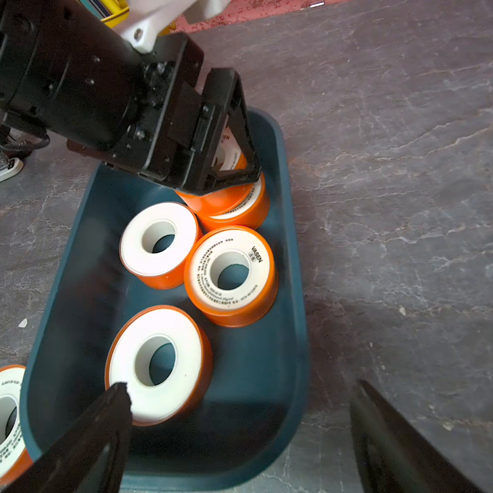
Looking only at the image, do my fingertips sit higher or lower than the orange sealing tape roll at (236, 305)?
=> lower
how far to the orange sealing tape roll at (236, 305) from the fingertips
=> 99 millimeters
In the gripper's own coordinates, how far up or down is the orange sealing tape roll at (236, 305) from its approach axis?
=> down: 36 millimeters
